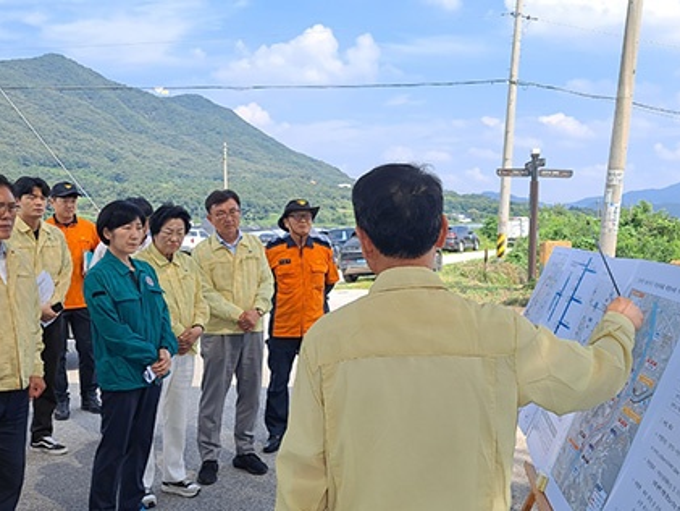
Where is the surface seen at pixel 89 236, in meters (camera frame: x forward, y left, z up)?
(6.05, 2.11, 0.16)

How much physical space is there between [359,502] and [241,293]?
10.8 ft

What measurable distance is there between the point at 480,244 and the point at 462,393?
33858 mm

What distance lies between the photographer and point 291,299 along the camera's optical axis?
16.3ft

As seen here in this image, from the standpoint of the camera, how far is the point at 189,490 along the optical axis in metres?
4.21

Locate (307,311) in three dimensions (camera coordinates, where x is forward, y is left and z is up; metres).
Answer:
(4.95, 0.22, -0.39)

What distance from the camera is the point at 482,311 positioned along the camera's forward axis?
1491 millimetres

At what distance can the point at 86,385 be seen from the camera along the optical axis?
19.6 ft

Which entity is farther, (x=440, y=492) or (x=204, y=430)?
(x=204, y=430)

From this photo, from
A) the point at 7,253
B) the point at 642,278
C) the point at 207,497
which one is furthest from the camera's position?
the point at 207,497

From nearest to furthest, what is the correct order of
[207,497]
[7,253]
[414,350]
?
[414,350], [7,253], [207,497]

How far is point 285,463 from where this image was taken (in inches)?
59.8

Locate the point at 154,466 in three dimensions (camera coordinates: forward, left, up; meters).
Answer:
(4.32, 1.13, -1.28)

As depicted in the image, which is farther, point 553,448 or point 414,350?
point 553,448

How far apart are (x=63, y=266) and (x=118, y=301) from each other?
7.03ft

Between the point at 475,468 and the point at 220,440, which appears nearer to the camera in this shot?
the point at 475,468

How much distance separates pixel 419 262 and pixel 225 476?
3.47 metres

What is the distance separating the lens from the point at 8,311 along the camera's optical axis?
129 inches

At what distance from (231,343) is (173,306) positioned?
1.93ft

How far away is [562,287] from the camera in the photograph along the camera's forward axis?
276 cm

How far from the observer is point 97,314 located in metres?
3.53

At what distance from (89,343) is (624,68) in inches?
290

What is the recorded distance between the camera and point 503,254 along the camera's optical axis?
722 inches
